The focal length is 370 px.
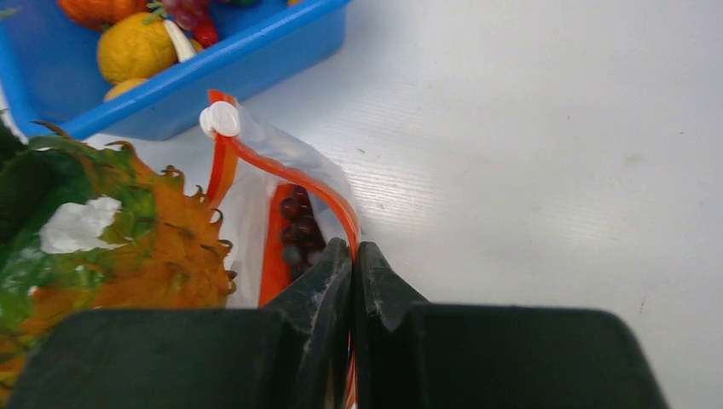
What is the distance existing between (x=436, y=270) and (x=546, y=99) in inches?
8.20

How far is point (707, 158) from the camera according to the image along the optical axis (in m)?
0.353

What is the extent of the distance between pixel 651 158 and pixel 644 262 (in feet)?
0.336

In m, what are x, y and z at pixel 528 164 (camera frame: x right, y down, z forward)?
(0.170, -0.039, 0.368)

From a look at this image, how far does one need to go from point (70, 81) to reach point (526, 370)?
440mm

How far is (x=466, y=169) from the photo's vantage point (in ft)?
1.224

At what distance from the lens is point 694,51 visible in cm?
36.5

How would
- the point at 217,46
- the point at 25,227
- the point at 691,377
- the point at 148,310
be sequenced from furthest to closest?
the point at 691,377 → the point at 217,46 → the point at 25,227 → the point at 148,310

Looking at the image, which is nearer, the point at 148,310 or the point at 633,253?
the point at 148,310

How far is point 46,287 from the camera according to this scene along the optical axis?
103mm

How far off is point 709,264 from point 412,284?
0.280m

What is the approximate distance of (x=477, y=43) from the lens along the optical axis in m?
0.386

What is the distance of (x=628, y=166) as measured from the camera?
0.359 meters

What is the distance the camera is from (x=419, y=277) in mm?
366

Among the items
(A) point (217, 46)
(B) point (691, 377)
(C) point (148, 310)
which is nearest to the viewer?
(C) point (148, 310)

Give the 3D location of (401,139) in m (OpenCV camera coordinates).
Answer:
(0.045, -0.066, 0.383)

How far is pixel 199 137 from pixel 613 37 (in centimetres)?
44.9

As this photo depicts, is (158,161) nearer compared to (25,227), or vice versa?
(25,227)

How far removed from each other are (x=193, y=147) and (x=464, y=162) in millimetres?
291

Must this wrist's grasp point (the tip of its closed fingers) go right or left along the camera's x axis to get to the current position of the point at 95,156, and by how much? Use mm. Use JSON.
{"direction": "left", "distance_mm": 87}

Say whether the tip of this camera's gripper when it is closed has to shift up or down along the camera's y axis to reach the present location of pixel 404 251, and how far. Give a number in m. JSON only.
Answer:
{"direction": "down", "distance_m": 0.031}

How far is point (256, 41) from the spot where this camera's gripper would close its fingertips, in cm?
20.1

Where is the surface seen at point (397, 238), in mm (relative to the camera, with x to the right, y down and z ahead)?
(39, 36, 372)

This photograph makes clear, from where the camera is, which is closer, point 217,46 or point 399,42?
point 217,46

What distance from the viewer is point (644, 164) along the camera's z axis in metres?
0.358

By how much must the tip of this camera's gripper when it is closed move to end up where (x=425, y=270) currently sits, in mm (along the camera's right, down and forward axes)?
(68, 49, 217)

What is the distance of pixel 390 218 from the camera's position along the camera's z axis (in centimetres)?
37.5
